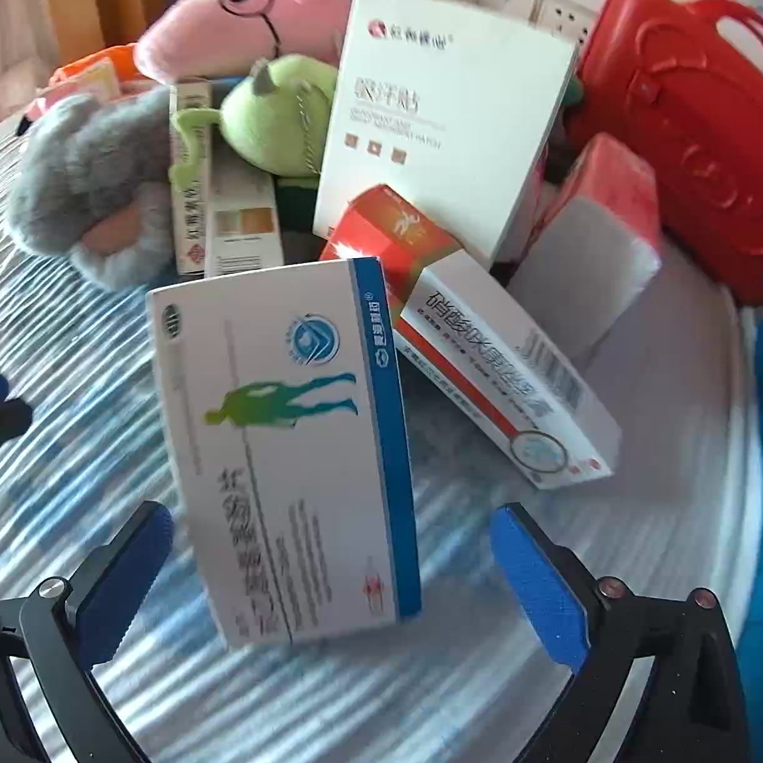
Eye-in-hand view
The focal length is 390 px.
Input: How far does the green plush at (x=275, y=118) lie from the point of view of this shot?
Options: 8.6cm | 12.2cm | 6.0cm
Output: 12.2cm
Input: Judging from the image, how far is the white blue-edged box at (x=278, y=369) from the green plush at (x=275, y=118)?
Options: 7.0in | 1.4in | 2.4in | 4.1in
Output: 4.1in
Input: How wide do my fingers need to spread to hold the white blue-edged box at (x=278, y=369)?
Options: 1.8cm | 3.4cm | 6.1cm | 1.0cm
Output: 6.1cm
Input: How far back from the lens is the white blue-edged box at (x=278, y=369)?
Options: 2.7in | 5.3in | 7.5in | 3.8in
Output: 3.8in
